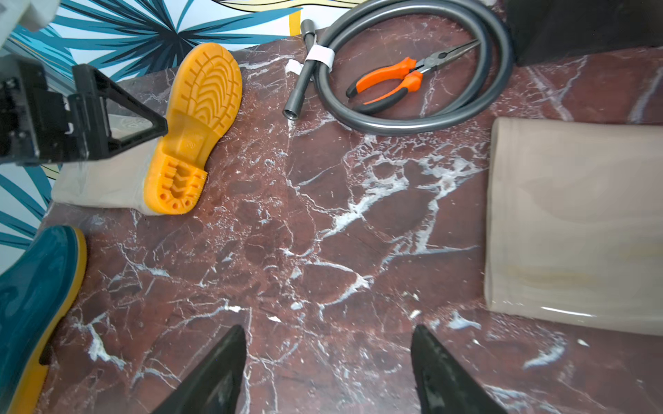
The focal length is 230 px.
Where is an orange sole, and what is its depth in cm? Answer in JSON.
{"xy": [205, 92], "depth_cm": 31.8}
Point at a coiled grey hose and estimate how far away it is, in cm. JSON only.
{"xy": [489, 30], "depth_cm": 28.8}
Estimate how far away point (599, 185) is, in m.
0.193
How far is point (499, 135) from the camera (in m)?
0.229
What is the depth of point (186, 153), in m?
0.312
